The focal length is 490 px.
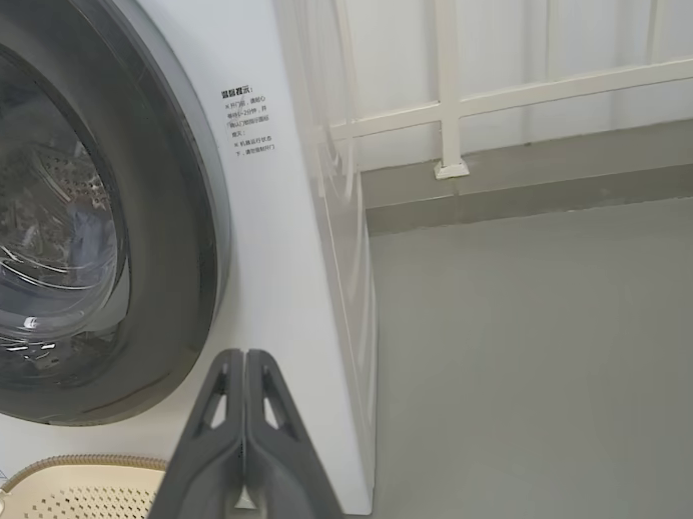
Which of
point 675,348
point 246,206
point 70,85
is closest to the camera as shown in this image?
point 70,85

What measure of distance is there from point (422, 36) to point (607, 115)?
1.511 ft

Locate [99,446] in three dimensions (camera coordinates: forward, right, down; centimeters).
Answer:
(50.6, -27.7, 21.6)

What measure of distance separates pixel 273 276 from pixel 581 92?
93.2 centimetres

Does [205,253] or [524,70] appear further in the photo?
[524,70]

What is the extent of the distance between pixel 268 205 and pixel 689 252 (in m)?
0.838

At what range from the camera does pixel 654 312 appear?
811 millimetres

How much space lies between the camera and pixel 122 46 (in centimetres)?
25.8

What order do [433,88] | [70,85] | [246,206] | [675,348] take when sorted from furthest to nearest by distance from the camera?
[433,88]
[675,348]
[246,206]
[70,85]

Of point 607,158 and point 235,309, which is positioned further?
point 607,158

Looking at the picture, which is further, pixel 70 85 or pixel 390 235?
pixel 390 235

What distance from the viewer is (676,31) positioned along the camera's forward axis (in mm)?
1070

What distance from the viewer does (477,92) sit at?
1.121 m

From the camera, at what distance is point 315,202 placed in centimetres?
35.9

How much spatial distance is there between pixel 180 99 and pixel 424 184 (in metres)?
0.914

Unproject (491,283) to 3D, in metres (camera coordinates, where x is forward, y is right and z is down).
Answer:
(0.938, 0.246, 0.044)

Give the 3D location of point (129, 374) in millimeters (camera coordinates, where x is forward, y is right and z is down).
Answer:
(372, -175, 95)

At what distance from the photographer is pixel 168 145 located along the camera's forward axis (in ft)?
0.930

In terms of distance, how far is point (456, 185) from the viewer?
3.762ft

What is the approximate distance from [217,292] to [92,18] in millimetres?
192

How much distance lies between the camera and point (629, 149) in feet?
3.818

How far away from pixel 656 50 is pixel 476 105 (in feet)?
1.088

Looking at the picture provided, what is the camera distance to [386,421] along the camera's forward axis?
675 mm
